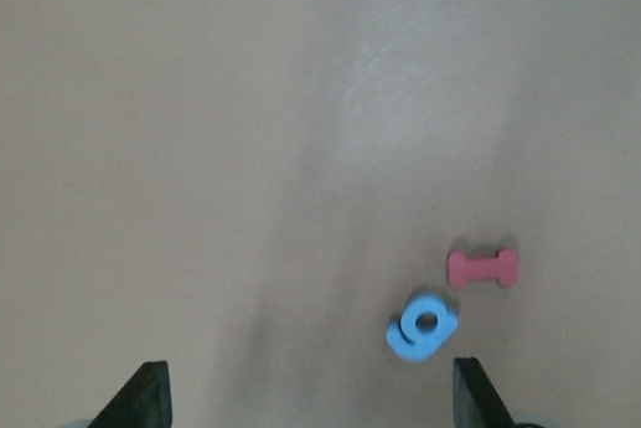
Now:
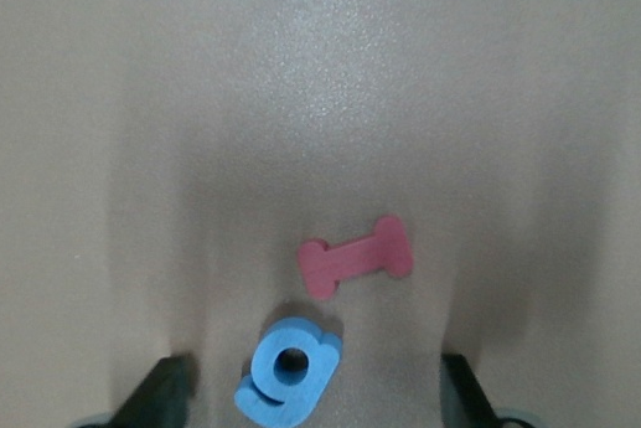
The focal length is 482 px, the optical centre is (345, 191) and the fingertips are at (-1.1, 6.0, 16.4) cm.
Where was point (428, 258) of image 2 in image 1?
[527, 279]
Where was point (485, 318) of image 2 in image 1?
[559, 322]
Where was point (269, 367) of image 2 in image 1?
[413, 320]
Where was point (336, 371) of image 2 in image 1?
[453, 333]
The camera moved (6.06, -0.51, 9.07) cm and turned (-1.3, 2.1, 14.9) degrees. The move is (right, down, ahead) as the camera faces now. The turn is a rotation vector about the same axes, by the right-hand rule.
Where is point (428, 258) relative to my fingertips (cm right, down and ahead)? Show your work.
Match in image 1: (527, 279)
Lens distortion: small
Without the rotation = (527, 279) rotated by (1.3, -2.1, -14.9) degrees = (522, 220)
Shift in x = 522 − 428 = 94 px
Pixels from centre = 522 − 345 = 177 px
Depth = (focal length × move right − pixels from centre × move ahead) / shift = (482 × 6.06 − 177 × 9.07) / 94 = (2920.92 − 1605.39) / 94 = 1315.53 / 94 = 14.0 cm
Right of the camera = (x − centre x) × depth / focal length = (428 − 345) × 14.0 / 482 = 2.4 cm
Down from the camera = (y − centre y) × depth / focal length = (258 − 191) × 14.0 / 482 = 1.9 cm
Offset = (right, down, depth) − fingertips = (2.4, 1.9, 14.0) − (-1.1, 6.0, 16.4) = (3.5, -4.1, -2.4) cm
Would the fingertips close on that exact spot? no
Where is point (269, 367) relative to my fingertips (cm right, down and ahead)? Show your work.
Match in image 1: (413, 320)
Lens distortion: small
Without the rotation = (413, 320) rotated by (1.3, -2.1, -14.9) degrees = (424, 289)
Shift in x = 424 − 269 = 155 px
Pixels from centre = 424 − 345 = 79 px
Depth = (focal length × move right − pixels from centre × move ahead) / shift = (482 × 6.06 − 79 × 9.07) / 155 = (2920.92 − 716.53) / 155 = 2204.39 / 155 = 14.2 cm
Right of the camera = (x − centre x) × depth / focal length = (269 − 345) × 14.2 / 482 = -2.2 cm
Down from the camera = (y − centre y) × depth / focal length = (367 − 191) × 14.2 / 482 = 5.2 cm
Offset = (right, down, depth) − fingertips = (-2.2, 5.2, 14.2) − (-1.1, 6.0, 16.4) = (-1.1, -0.8, -2.2) cm
Would the fingertips close on that exact spot? maybe
